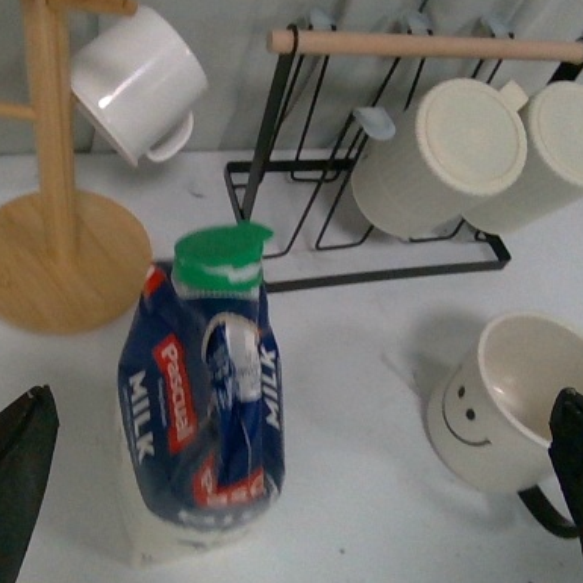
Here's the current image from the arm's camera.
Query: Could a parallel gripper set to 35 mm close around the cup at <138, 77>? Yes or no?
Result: No
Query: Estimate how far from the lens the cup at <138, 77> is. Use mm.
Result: 336
